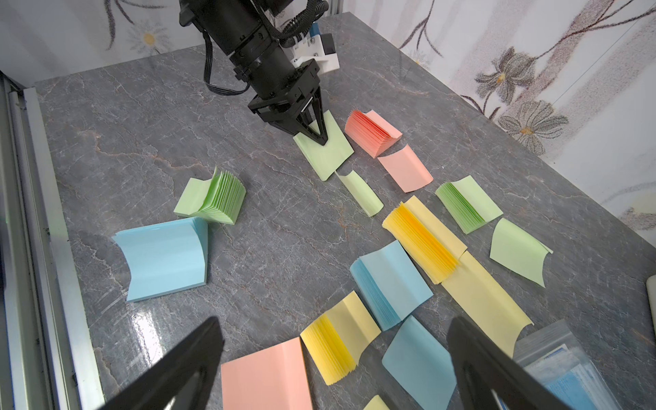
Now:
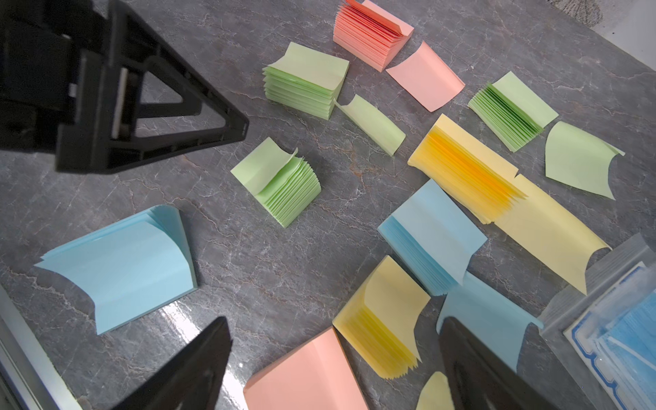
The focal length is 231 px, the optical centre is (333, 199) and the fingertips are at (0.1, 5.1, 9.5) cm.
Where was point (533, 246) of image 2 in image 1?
[472, 311]
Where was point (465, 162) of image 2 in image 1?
[422, 233]
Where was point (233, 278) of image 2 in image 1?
[233, 283]
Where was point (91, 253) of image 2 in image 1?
[146, 238]
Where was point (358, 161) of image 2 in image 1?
[345, 217]
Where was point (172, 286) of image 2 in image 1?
[188, 278]
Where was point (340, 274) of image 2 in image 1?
[314, 298]
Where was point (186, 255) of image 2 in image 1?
[205, 257]
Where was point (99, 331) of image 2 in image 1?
[127, 299]
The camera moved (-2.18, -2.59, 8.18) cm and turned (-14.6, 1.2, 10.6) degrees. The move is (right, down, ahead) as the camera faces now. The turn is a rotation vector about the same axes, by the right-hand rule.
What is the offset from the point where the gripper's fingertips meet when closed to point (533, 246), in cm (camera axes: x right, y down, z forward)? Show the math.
In image 1: (472, 311)
Lens distortion: small
Without the rotation = (472, 311) rotated by (14.6, -1.2, -10.6) degrees = (468, 220)
Disparity in x = 468 - 533 = -65 px
Pixels from centre = 468 - 333 = 135 px
Depth = (focal length * move right - pixels from centre * move ahead) / disparity = (231 * (-2.18) - 135 * 8.18) / (-65) = (-503.58 - 1104.3) / (-65) = -1607.88 / (-65) = 24.7 cm
Right of the camera: about 21.3 cm
Down from the camera: about 4.7 cm
Offset = (right, down, depth) - fingertips = (21.3, 4.7, 24.7) - (0.1, 5.1, 9.5) = (21.2, -0.4, 15.2) cm
Is that point where the fingertips would close? no
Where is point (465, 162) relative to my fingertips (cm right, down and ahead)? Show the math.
In image 1: (422, 233)
Lens distortion: small
Without the rotation = (422, 233) rotated by (14.6, -1.2, -10.6) degrees = (416, 158)
Disparity in x = 416 - 465 = -49 px
Pixels from centre = 416 - 333 = 83 px
Depth = (focal length * move right - pixels from centre * move ahead) / disparity = (231 * (-2.18) - 83 * 8.18) / (-49) = (-503.58 - 678.94) / (-49) = -1182.52 / (-49) = 24.1 cm
Right of the camera: about 13.7 cm
Down from the camera: about -3.5 cm
Offset = (right, down, depth) - fingertips = (13.7, -3.5, 24.1) - (0.1, 5.1, 9.5) = (13.6, -8.6, 14.6) cm
Is that point where the fingertips would close? no
